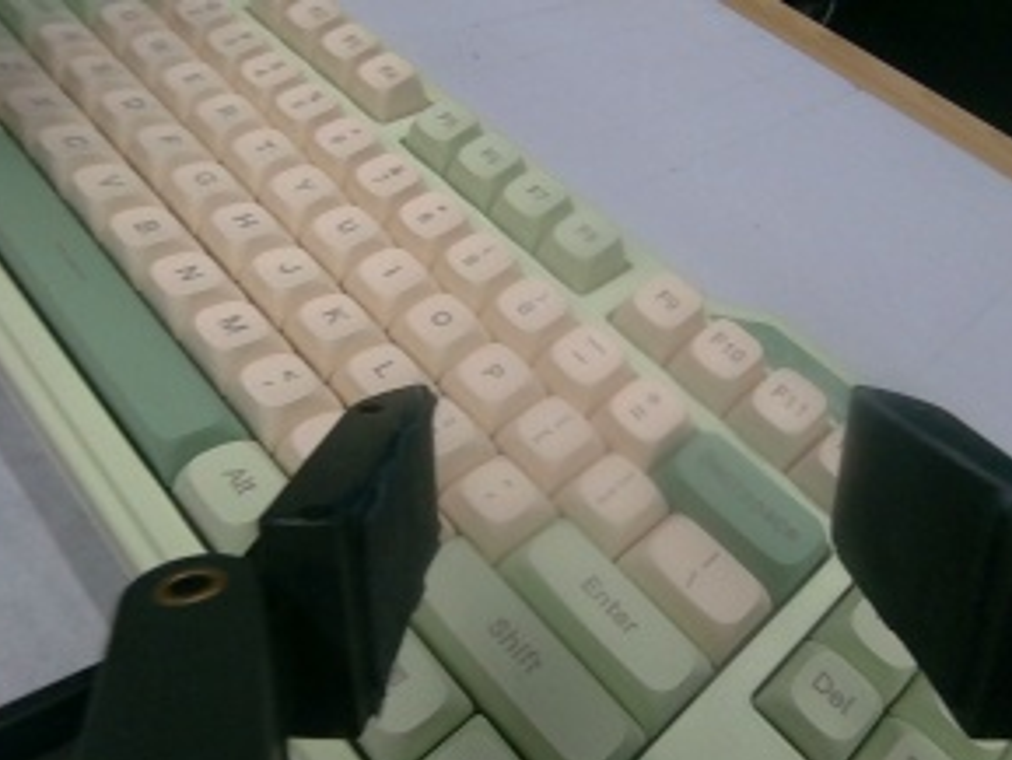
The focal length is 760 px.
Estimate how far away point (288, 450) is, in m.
0.147
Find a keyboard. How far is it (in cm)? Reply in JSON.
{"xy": [239, 236], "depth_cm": 17.8}
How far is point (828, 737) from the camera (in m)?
0.132
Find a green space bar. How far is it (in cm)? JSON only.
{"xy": [162, 401], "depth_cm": 14.9}
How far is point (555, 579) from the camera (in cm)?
14.0
